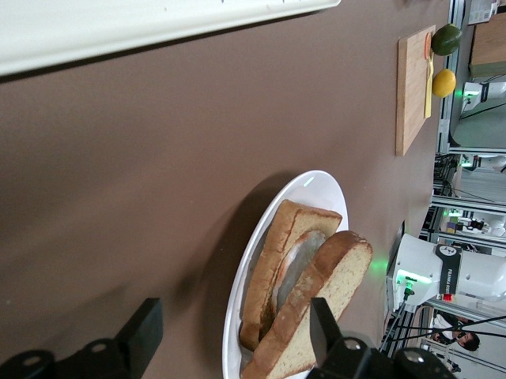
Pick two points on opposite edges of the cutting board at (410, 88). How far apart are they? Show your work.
Real size ≈ 25.3 cm
Opposite edges: (404, 154), (417, 32)
Size in pixels = √((417 - 404)² + (154 - 32)²) = 123 px
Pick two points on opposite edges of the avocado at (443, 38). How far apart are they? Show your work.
Real size ≈ 6.6 cm
Opposite edges: (436, 31), (455, 50)
Size in pixels = √((455 - 436)² + (50 - 31)²) = 27 px
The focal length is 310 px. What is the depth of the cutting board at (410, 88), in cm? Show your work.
Distance = focal length · real size / size in pixels = 310 · 25.3 / 123 = 63.8 cm
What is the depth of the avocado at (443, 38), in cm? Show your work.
Distance = focal length · real size / size in pixels = 310 · 6.6 / 27 = 75.8 cm
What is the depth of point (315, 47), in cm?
31.1
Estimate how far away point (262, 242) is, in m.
0.252
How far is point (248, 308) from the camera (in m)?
0.244
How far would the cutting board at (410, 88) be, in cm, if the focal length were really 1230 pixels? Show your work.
Distance = focal length · real size / size in pixels = 1230 · 25.3 / 123 = 253.0 cm
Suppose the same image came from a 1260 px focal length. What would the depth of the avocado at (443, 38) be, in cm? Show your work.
Distance = focal length · real size / size in pixels = 1260 · 6.6 / 27 = 308.0 cm
